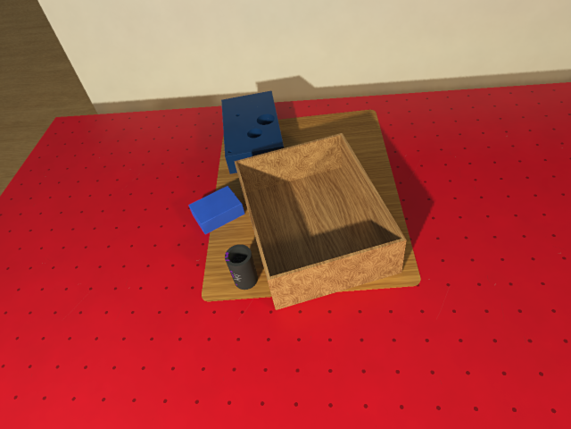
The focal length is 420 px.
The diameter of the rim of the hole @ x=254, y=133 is 27 mm.
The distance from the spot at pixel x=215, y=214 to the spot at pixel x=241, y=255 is 105 mm.
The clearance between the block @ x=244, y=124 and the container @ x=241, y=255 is 209 mm.
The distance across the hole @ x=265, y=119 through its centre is 33 mm.
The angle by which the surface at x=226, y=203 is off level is 0 deg.
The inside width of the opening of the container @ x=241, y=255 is 26 mm.
